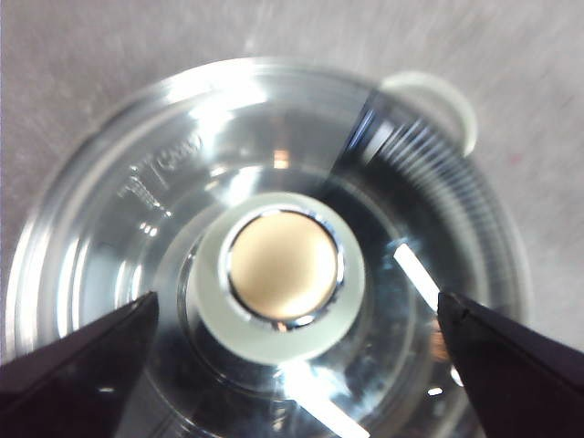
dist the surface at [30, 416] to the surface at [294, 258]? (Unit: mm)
Roughly 97 millimetres.
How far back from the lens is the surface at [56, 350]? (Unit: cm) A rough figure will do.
That's 9 centimetres.
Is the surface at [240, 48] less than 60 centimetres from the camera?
yes
